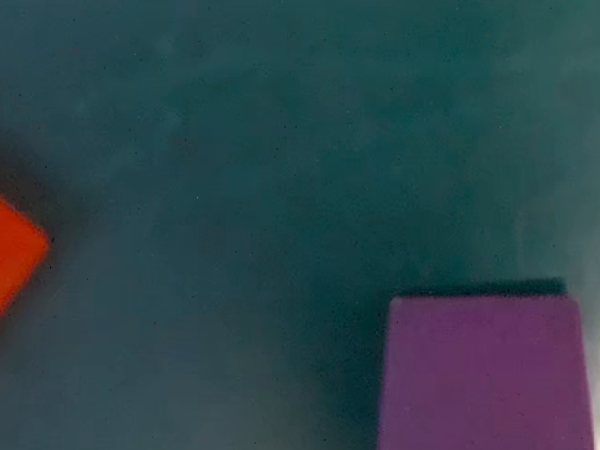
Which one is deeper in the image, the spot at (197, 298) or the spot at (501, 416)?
The spot at (197, 298).
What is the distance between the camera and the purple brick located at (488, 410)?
8.1 cm.
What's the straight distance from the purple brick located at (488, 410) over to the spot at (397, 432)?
1.2 cm.
